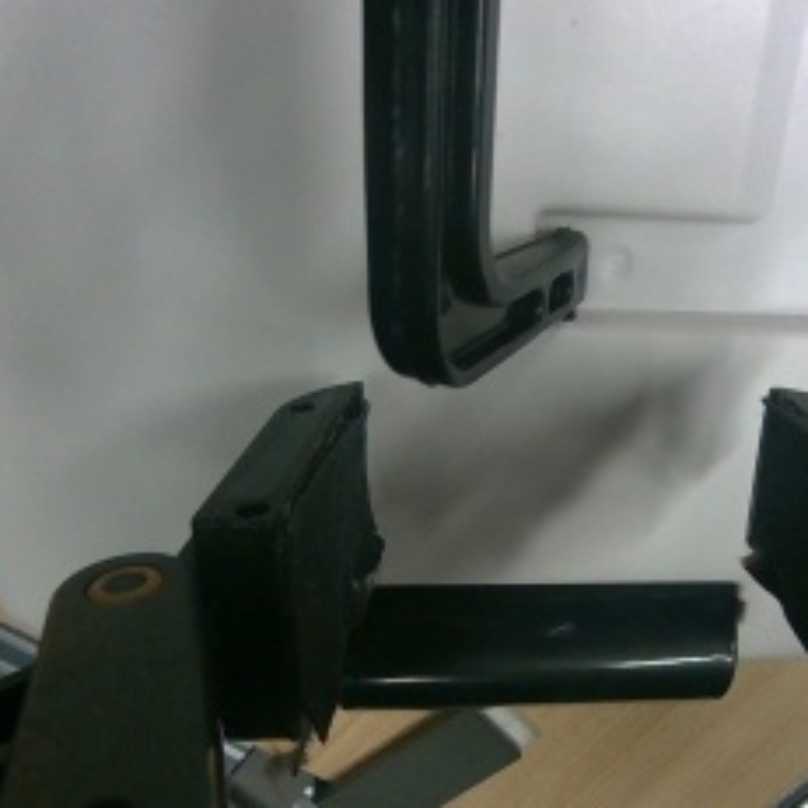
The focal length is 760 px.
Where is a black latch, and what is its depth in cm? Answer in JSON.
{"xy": [540, 641], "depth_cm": 12.9}
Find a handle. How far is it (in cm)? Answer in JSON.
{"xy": [428, 194], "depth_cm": 6.3}
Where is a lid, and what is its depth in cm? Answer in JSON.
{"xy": [103, 264], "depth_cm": 10.5}
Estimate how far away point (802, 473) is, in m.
0.089
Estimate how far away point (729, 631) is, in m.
0.132
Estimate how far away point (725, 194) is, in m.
0.110
